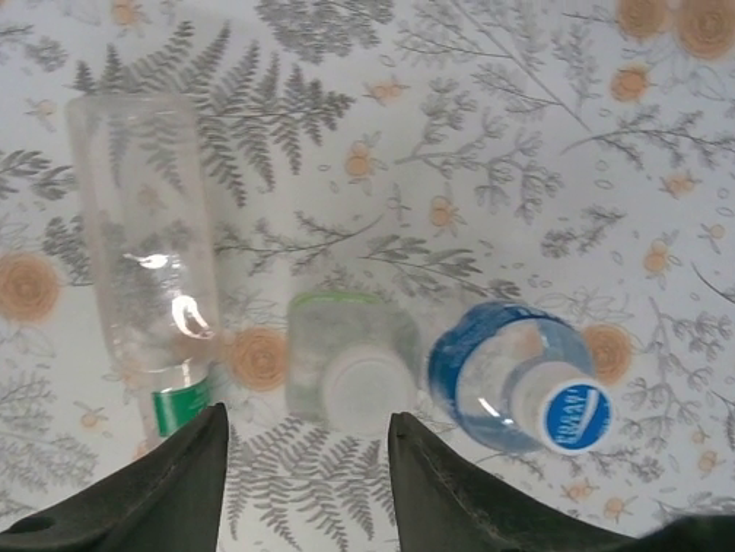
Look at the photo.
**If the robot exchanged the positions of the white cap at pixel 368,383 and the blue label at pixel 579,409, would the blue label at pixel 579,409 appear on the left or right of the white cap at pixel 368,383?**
left

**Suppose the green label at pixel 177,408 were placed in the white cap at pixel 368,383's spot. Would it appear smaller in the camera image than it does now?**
no

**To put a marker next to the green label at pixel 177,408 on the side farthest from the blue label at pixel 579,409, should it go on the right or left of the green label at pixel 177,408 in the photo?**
left

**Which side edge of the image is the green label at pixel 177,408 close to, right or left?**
left

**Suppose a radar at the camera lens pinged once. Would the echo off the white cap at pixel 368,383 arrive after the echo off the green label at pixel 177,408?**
no

